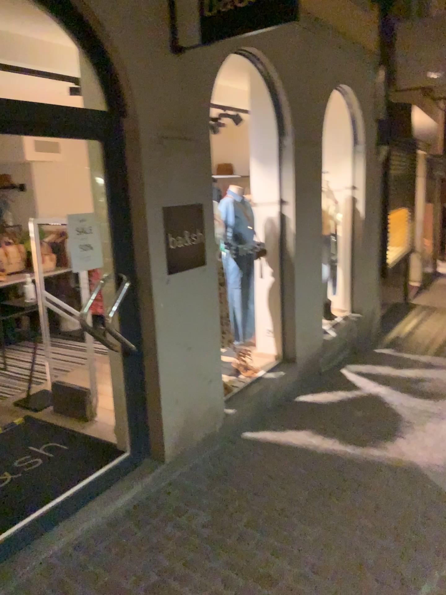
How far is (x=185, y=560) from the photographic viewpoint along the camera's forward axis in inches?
92.3

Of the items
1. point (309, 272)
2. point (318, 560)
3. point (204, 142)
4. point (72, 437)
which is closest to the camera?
point (318, 560)

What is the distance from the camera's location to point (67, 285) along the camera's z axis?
380 centimetres

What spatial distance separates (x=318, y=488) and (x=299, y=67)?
3.31 m

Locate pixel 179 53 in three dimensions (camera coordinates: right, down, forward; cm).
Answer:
(-25, -138, 288)

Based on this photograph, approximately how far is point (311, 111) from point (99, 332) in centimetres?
274

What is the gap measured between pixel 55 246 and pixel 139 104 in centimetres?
148

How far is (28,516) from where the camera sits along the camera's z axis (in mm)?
2510

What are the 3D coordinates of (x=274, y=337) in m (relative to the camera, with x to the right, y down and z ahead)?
(0.50, 0.44, 4.72)

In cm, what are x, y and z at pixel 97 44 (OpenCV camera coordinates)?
(-63, -124, 250)

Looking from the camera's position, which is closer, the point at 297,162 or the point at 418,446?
the point at 418,446

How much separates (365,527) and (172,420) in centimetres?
126

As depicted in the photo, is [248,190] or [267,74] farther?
[248,190]

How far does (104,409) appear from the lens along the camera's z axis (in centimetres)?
372

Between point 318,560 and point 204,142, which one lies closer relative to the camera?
point 318,560

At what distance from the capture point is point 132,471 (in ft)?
9.68

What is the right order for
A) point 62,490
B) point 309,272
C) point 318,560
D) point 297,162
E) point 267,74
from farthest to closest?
1. point 309,272
2. point 297,162
3. point 267,74
4. point 62,490
5. point 318,560

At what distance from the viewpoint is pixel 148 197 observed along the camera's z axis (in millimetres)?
2752

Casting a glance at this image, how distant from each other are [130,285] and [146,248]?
0.80ft

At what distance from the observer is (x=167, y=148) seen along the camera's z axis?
2857 millimetres

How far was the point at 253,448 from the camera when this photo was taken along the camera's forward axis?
11.5ft

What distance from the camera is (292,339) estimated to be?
15.1 feet

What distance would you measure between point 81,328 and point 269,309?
1.81 meters
